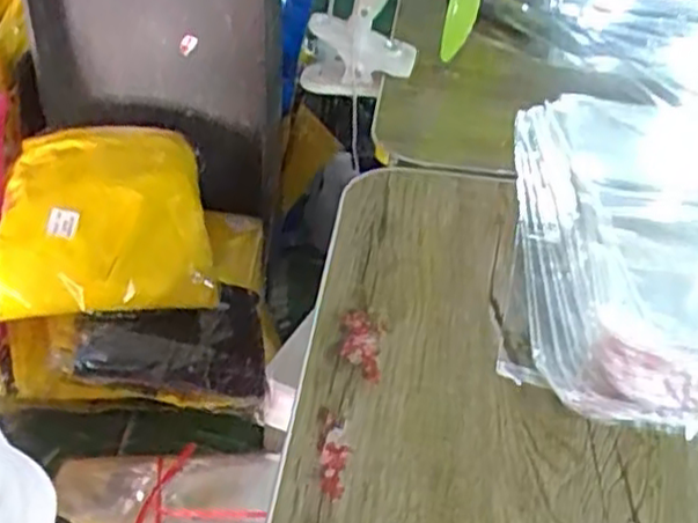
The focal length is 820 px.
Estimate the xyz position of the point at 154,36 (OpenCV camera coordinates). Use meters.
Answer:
(-0.246, -0.285, 1.043)

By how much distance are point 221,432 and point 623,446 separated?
24.80 inches

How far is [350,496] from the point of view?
0.48 meters

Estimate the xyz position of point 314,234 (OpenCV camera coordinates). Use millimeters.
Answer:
(-57, -44, 1343)

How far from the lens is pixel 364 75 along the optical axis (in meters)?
0.92

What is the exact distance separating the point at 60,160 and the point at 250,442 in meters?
0.42

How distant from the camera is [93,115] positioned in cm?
112.4

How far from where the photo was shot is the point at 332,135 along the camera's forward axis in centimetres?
119.5

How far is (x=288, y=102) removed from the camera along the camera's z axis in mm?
1134

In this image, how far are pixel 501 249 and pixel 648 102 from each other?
0.40 m

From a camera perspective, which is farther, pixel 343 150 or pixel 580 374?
pixel 343 150

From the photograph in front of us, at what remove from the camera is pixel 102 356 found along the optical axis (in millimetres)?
918

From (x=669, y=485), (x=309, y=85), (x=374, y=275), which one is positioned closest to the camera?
(x=669, y=485)

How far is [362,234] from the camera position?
0.69 metres

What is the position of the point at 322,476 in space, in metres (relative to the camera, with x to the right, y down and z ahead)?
(-0.016, 0.129, 0.493)

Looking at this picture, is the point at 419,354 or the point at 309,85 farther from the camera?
the point at 309,85

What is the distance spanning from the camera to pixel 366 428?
1.710ft

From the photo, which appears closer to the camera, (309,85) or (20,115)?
(309,85)

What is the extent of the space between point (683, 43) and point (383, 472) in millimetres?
986

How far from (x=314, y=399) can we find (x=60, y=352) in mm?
494

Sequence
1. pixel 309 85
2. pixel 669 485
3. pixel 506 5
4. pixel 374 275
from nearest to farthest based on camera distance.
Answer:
pixel 669 485, pixel 374 275, pixel 309 85, pixel 506 5

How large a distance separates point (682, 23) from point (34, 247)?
1.00 meters

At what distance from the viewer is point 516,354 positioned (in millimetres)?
580
